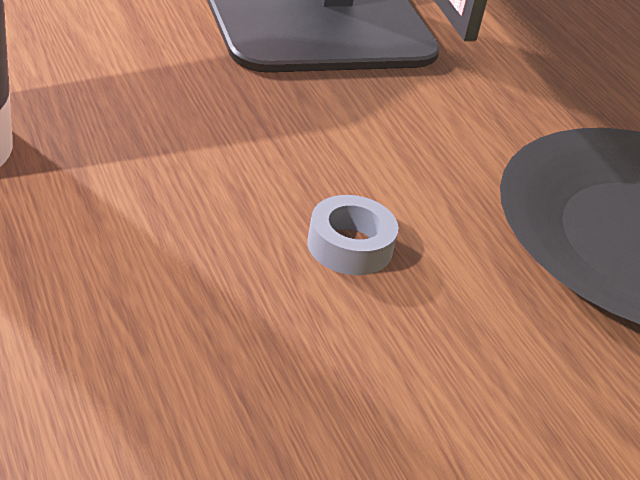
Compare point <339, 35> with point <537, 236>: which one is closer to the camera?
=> Point <537, 236>.
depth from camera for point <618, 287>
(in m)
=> 0.627 m.
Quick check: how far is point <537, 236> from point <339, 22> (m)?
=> 0.278 m.
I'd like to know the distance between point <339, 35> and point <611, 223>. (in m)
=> 0.265 m.
